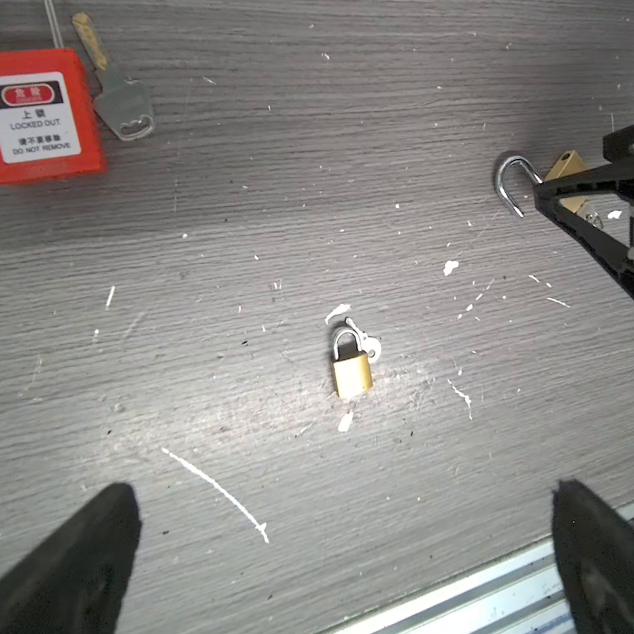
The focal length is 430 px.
**Reading the image from its top edge downward, does the small silver key seen at <121, 104> come before the smaller brass padlock seen at <352, 371>? Format: JSON**
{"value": "yes"}

**Which direction, right or left as seen in the image, should the small silver key seen at <121, 104> be nudged to get it farther from the smaller brass padlock seen at <352, 371>? Format: JSON**
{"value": "left"}

**If one sentence says the small silver key seen at <121, 104> is not left of centre and another says the small silver key seen at <121, 104> is not right of centre, which sentence is wrong, the second or the first? Format: JSON**
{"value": "the first"}

**Would the red padlock seen at <31, 85> have to shift left in the image to move horizontally toward the smaller brass padlock seen at <352, 371>? Format: JSON**
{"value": "no"}

